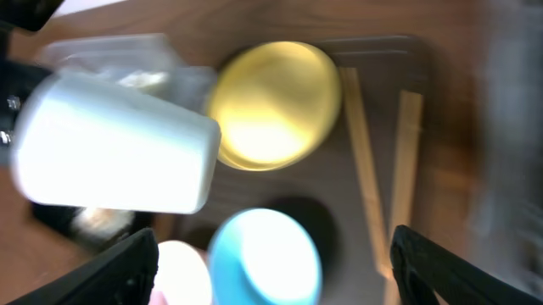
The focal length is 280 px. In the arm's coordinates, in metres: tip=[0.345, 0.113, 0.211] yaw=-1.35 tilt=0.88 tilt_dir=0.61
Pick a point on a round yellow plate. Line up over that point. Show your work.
Round yellow plate: at (274, 108)
Where the gripper would land: (359, 254)
Error right in the image ~ -0.091 m
Error up in the image ~ 0.185 m
Image right, in the arm's axes = (cos(yaw), sin(yaw)) = (cos(-1.35), sin(-1.35)) = (0.219, -0.976)
Image up, in the arm's axes = (-sin(yaw), cos(yaw)) = (0.976, 0.219)
Move = error right * image right + error up * image up = -0.091 * (0.219, -0.976) + 0.185 * (0.976, 0.219) = (0.161, 0.129) m
Goal = tip + move = (0.345, 0.113) + (0.161, 0.129) = (0.506, 0.242) m
Length of the move = sqrt(0.161**2 + 0.129**2) = 0.206 m
Lined up already (within 0.02 m)? 0.206 >= 0.02, so no
